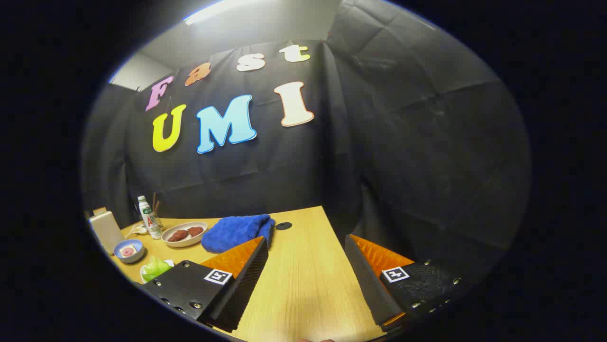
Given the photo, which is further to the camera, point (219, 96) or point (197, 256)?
point (219, 96)

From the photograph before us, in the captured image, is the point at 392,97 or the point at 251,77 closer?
the point at 392,97

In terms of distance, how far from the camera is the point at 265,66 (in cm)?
65.5

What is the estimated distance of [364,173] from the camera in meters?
0.700

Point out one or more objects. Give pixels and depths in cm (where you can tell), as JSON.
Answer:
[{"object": "small white tray", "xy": [143, 271]}, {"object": "soft blue towel", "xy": [237, 231], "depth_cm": 33.3}, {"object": "bottle", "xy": [149, 218]}, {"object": "boxy cream toaster", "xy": [107, 230]}, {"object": "blue bowl", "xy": [129, 250]}]

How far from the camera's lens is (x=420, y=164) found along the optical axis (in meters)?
0.384

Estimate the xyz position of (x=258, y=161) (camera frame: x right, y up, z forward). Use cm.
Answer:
(-23.2, 6.3, 69.4)

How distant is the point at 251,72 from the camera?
645mm

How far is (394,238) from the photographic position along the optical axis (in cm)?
52.3

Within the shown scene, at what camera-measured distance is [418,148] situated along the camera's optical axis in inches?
14.93

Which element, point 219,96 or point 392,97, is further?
point 219,96

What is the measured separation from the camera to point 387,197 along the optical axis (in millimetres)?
559

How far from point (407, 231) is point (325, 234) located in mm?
352

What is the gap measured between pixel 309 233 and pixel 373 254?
31.9 cm

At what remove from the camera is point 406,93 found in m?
0.352

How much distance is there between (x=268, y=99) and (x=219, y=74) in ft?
1.414

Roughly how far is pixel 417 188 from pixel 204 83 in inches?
48.18

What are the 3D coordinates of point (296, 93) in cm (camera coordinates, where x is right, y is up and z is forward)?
(-6.1, 47.6, 69.9)
